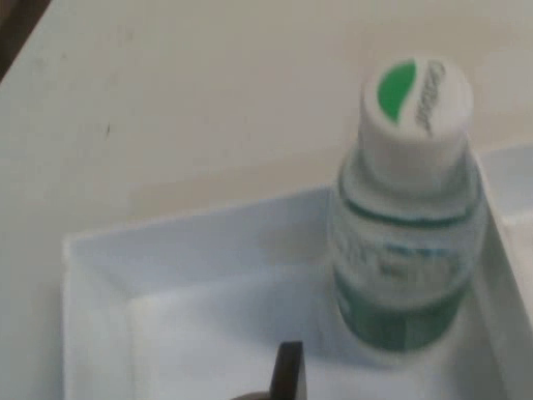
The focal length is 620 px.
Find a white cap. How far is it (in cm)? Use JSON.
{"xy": [415, 116], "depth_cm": 20.0}
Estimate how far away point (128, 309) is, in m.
0.354
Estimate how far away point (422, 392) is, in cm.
33.2
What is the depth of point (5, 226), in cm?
38.8
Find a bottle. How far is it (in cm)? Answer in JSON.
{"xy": [406, 225], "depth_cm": 23.7}
